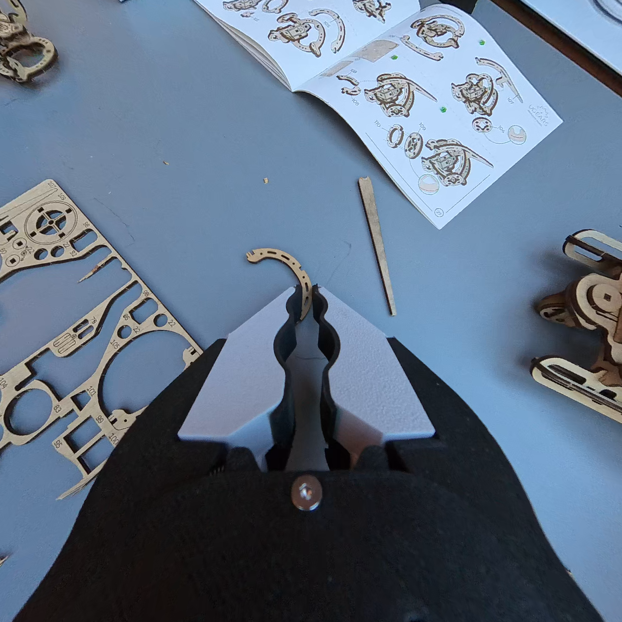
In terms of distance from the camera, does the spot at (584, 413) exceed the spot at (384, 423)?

yes

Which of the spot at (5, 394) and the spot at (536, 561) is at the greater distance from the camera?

the spot at (5, 394)

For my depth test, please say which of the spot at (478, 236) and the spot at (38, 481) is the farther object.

the spot at (478, 236)

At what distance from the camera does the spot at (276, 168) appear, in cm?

approx. 18 centimetres

